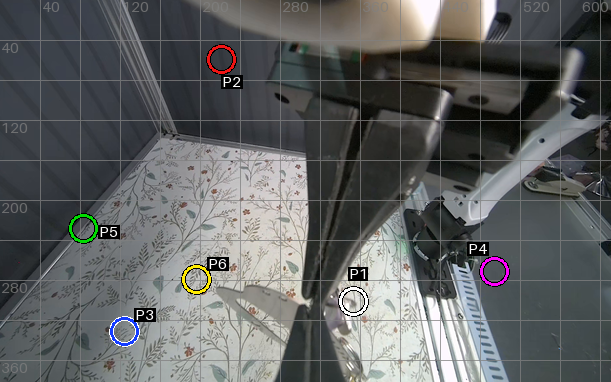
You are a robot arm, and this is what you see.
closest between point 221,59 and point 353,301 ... point 353,301
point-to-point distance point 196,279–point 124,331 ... 0.12 meters
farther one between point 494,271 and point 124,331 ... point 494,271
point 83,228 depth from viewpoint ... 0.48 meters
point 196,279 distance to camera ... 0.43 meters
